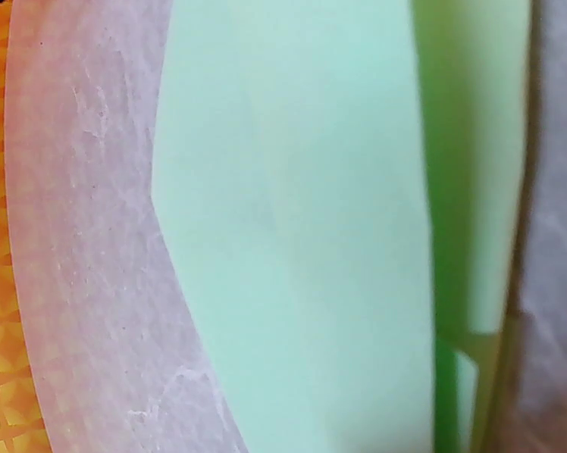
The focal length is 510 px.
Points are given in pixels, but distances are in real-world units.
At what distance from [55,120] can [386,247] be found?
20.6 centimetres

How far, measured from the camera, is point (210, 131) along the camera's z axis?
0.096 metres

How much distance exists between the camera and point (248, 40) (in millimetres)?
82

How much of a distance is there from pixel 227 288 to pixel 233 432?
0.128ft

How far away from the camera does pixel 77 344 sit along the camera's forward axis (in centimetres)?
23.5

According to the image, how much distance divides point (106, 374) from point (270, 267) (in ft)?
0.476

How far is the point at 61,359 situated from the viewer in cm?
27.9

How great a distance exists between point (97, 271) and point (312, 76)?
0.455 feet

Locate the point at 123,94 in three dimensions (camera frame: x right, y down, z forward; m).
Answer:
(-0.048, -0.040, 0.142)

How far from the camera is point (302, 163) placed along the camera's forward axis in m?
0.074

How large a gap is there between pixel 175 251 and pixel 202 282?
0.013m

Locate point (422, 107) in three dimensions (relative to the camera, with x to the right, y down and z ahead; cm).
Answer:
(1.6, -1.4, 5.6)

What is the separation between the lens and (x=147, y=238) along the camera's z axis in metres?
0.137

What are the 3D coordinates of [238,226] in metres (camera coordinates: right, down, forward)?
(-0.008, 0.000, 0.091)

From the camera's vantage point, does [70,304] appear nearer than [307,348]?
No

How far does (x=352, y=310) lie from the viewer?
6.9 centimetres

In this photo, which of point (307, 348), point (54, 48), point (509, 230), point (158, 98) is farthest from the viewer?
point (54, 48)

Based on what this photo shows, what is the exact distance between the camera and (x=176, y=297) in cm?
12.7

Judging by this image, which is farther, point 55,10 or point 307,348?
point 55,10

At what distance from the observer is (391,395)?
65mm

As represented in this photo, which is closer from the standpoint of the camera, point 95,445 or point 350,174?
point 350,174

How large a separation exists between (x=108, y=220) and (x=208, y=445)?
0.266 feet

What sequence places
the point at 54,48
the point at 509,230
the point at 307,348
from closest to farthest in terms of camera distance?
the point at 509,230 < the point at 307,348 < the point at 54,48
